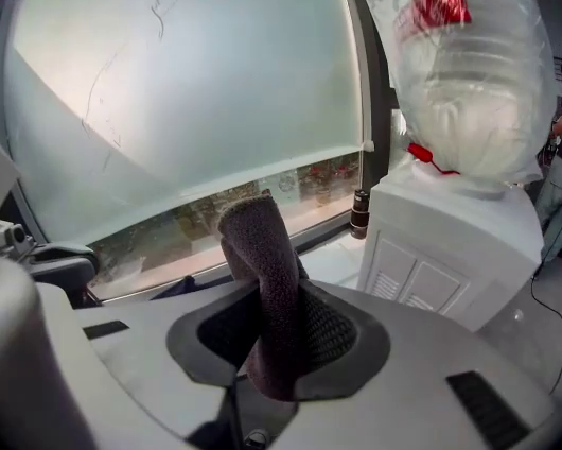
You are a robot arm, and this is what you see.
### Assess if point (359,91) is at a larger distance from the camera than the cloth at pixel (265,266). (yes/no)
yes

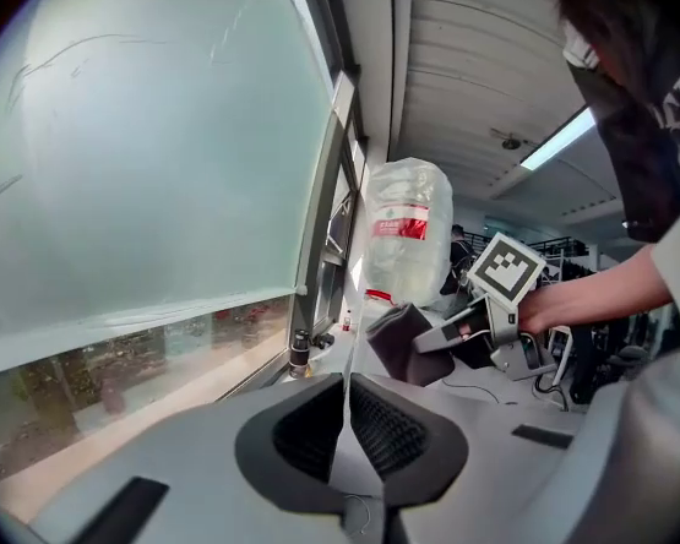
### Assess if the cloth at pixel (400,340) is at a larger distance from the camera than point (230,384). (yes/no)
no

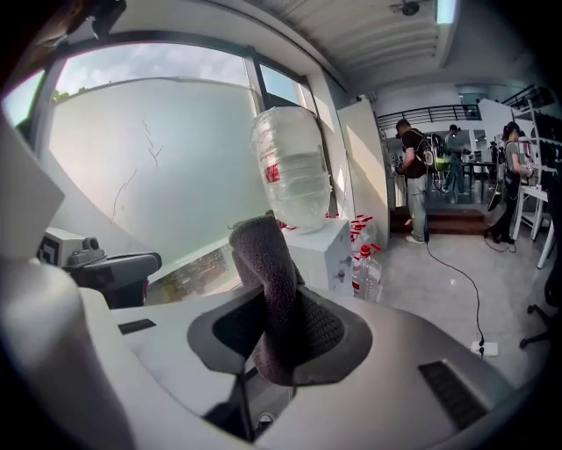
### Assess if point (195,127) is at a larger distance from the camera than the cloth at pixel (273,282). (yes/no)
yes

